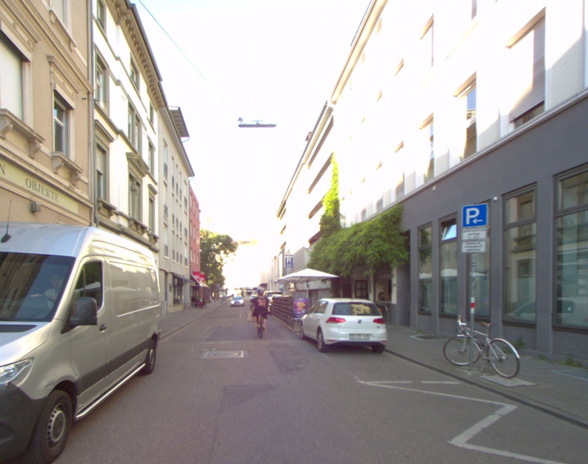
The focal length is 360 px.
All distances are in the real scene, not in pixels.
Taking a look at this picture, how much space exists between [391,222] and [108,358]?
12.9 meters

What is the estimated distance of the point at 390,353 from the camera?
32.8ft

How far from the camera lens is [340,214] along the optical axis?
24.4 meters

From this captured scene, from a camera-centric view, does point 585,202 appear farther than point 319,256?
No

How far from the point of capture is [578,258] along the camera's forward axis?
26.6 feet

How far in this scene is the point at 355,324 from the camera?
906cm

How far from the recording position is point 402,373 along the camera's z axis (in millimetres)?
7618

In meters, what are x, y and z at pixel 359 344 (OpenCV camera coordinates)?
(1.65, 2.80, 8.89)

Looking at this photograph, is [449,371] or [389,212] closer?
[449,371]

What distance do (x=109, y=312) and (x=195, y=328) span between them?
13306 mm

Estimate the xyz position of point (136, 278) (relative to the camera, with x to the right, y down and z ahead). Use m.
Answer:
(-2.83, 0.80, 6.24)

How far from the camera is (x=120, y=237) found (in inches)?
608

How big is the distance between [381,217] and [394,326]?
4624 millimetres

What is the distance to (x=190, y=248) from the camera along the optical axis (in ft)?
120

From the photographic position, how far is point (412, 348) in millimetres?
10706

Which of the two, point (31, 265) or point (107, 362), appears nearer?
point (31, 265)

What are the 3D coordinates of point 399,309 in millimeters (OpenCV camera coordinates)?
(4379, 3262, 15241)

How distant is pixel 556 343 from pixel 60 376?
9037 mm

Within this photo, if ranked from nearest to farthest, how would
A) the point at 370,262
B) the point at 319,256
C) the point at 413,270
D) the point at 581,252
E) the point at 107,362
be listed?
the point at 107,362 → the point at 581,252 → the point at 413,270 → the point at 370,262 → the point at 319,256

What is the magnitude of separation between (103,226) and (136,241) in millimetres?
4076

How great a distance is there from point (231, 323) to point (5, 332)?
1732cm

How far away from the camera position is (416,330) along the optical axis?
13.4 meters

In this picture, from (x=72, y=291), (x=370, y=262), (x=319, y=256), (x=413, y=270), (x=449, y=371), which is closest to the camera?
(x=72, y=291)
